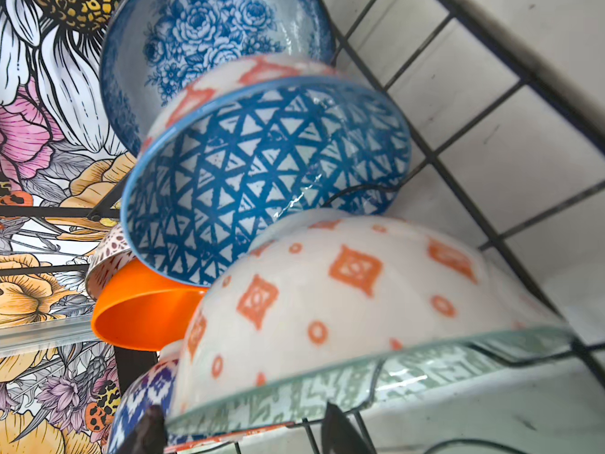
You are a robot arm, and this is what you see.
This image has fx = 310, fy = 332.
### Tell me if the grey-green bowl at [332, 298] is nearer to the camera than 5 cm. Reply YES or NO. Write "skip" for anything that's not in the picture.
NO

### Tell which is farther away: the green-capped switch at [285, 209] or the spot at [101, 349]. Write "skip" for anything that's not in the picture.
skip

